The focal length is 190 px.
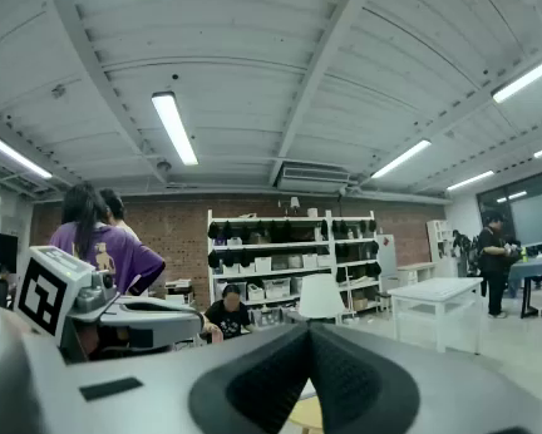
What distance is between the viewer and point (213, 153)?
3173mm

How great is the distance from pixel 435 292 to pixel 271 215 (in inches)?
126.35

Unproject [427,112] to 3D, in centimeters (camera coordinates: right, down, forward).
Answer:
(206.3, -152.1, 190.2)

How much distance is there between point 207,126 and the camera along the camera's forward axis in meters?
2.497

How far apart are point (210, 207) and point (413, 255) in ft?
17.459

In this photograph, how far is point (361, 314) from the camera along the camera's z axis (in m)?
3.101

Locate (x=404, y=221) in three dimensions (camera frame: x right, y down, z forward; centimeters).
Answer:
(372.8, 7.4, 450.0)

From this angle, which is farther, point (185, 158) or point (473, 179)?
point (473, 179)

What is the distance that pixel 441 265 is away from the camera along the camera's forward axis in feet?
12.332

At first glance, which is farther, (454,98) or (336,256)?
(336,256)

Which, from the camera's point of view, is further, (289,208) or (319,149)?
(289,208)

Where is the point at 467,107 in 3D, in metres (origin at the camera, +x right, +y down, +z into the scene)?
(2.396, -1.506, 1.455)

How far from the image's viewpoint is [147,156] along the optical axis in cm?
263.7

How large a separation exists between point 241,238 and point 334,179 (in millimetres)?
2066

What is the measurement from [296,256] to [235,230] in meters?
1.118

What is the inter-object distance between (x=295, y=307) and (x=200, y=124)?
292.1 cm

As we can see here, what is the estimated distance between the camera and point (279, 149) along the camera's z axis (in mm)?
2873

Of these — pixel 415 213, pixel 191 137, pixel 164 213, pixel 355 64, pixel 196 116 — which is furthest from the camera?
pixel 415 213

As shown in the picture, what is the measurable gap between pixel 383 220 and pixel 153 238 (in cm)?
529.7

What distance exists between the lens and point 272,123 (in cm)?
249.6

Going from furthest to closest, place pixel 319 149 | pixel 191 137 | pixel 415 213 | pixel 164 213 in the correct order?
1. pixel 415 213
2. pixel 164 213
3. pixel 319 149
4. pixel 191 137

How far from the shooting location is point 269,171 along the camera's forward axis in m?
3.873

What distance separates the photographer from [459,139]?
89.21 inches
